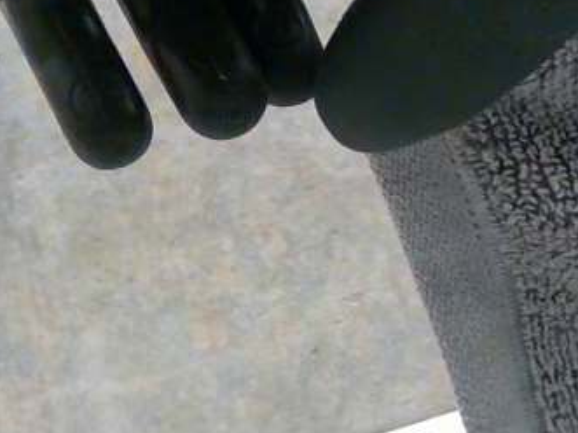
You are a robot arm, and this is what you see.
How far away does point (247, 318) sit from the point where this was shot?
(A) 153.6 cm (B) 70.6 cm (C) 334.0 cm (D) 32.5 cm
(B) 70.6 cm
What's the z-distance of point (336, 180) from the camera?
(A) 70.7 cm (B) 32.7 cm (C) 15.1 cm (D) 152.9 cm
(A) 70.7 cm
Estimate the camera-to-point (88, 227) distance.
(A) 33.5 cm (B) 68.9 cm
(B) 68.9 cm
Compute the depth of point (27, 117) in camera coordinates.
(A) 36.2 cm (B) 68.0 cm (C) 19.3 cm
(B) 68.0 cm
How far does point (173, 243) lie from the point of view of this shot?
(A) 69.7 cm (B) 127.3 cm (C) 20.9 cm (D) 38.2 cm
(A) 69.7 cm
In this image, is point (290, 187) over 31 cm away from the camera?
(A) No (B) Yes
(B) Yes
